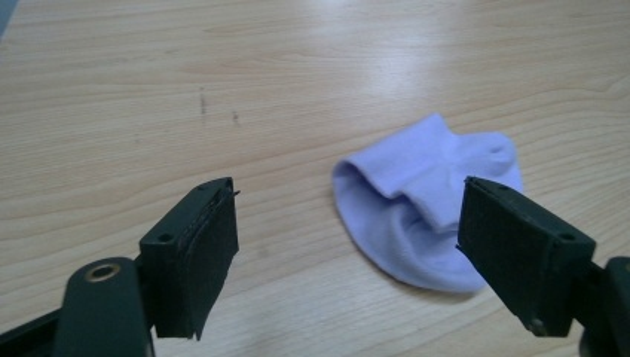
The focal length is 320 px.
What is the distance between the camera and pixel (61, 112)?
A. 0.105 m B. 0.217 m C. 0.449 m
B
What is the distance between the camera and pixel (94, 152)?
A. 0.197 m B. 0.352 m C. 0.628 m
A
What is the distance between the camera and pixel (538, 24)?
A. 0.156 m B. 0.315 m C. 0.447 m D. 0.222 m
B
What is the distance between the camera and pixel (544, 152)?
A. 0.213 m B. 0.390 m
A
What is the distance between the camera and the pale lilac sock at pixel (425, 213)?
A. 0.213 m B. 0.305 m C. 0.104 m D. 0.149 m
D
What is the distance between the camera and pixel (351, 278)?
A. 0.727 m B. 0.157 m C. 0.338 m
B
